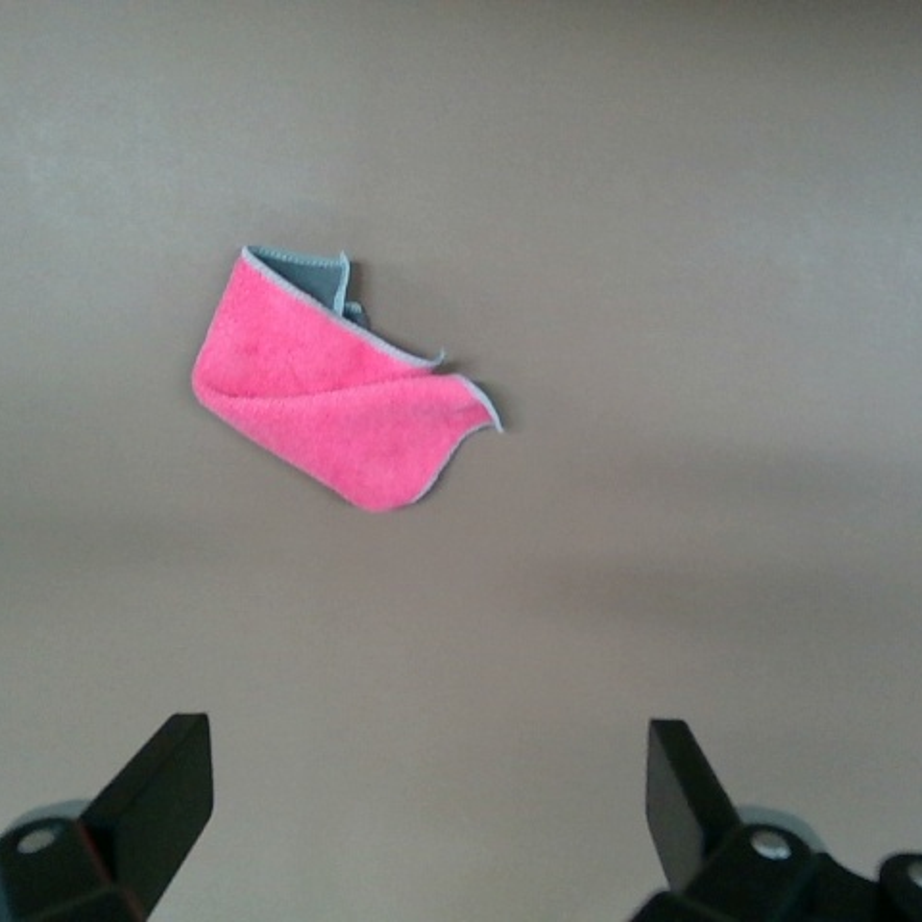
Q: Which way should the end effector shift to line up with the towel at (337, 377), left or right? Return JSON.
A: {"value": "left"}
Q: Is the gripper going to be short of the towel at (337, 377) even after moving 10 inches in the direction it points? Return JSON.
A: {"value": true}
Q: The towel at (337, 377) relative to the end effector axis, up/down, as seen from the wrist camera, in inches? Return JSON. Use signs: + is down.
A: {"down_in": -3.1}
